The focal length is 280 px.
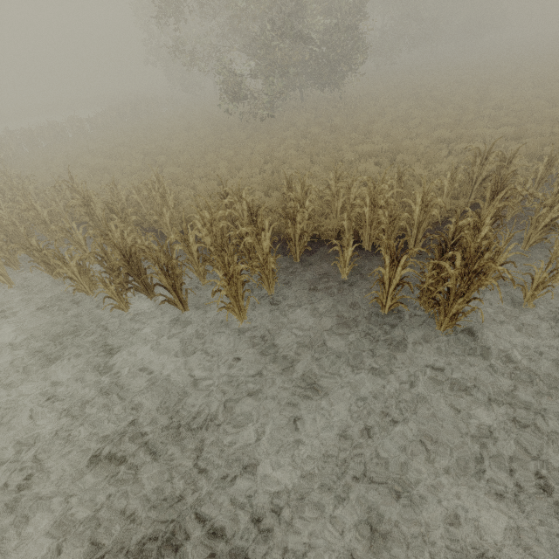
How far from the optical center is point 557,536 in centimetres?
320

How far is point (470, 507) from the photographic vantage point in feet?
11.4

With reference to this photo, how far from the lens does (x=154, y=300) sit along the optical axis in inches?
280

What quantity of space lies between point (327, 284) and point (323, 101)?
23298mm

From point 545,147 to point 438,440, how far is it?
12415 millimetres

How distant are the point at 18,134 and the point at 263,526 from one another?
109 feet

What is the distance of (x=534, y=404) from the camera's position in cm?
425

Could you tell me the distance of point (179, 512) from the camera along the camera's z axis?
377 centimetres

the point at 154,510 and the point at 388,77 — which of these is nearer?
the point at 154,510

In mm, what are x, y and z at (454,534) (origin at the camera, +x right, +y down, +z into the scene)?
(2073, 3014, 3309)

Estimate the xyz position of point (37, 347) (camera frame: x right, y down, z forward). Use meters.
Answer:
(-5.53, 1.55, 6.40)

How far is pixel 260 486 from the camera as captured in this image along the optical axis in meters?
3.88

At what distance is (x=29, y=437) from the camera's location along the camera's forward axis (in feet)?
15.8

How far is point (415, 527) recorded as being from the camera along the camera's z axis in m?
3.39

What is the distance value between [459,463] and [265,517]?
2.72m

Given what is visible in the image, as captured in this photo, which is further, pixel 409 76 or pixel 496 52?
pixel 496 52

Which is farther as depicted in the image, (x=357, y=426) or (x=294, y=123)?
(x=294, y=123)

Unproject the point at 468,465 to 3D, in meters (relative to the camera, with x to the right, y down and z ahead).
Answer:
(2.56, 2.52, 3.79)

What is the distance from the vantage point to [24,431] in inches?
193

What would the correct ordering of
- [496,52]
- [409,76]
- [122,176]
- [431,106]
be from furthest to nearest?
[496,52]
[409,76]
[431,106]
[122,176]

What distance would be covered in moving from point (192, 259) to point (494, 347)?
641 centimetres

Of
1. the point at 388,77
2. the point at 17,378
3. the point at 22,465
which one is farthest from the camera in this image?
the point at 388,77

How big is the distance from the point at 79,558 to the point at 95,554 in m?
0.21
